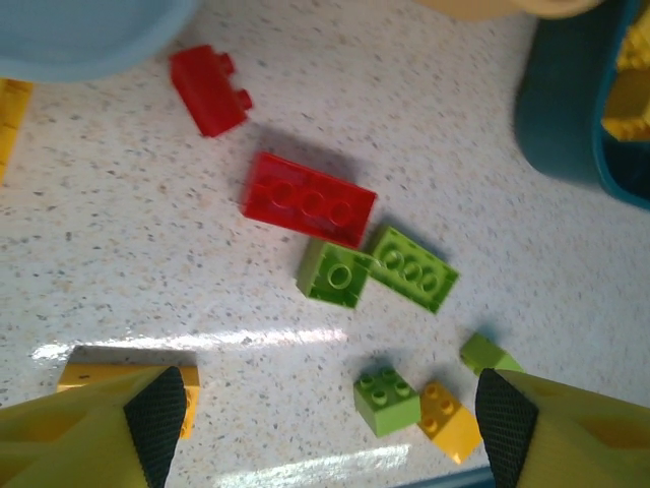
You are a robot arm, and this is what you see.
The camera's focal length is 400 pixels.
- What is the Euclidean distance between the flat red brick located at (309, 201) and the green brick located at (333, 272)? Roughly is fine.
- 4 centimetres.
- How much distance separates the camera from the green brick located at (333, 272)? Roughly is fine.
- 21 centimetres.
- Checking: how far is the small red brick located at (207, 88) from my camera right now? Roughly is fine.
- 15 centimetres.
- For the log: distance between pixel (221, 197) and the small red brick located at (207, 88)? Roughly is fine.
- 6 centimetres.
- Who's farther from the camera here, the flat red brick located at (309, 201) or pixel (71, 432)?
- The flat red brick located at (309, 201).
